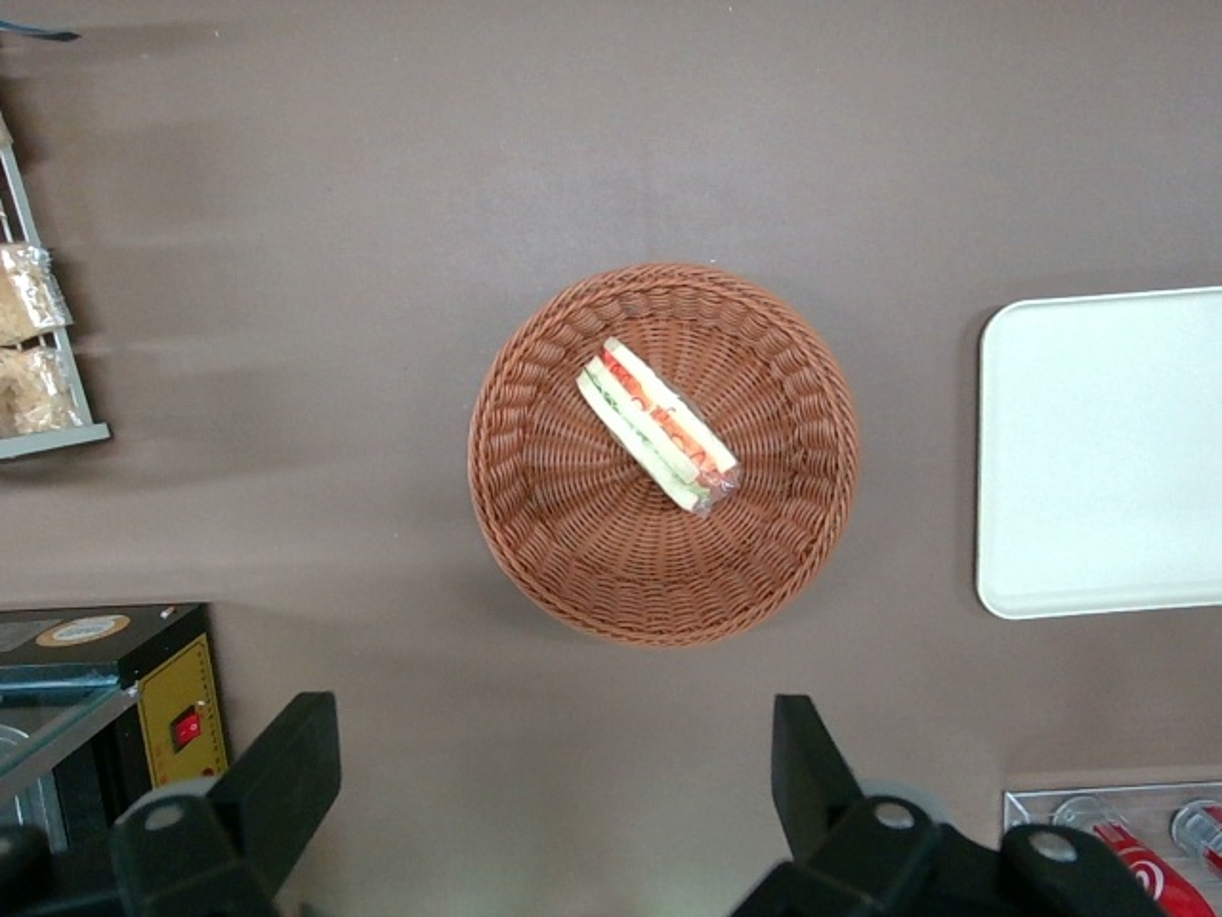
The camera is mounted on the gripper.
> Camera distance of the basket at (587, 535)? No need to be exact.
Around 612 mm.
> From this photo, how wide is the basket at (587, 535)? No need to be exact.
Around 289 mm.
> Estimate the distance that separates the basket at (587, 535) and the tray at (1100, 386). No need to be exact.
Around 433 mm.
